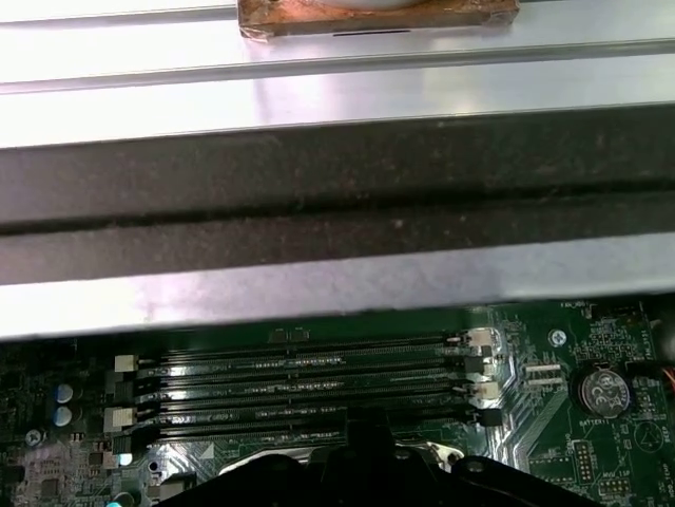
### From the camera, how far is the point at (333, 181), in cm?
approx. 3.9cm

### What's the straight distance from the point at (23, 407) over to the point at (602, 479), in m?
approx. 0.248m

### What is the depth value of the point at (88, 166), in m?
approx. 0.039m

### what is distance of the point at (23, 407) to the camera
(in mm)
approx. 178mm

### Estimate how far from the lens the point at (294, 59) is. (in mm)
approx. 234mm

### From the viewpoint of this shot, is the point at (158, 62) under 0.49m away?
yep

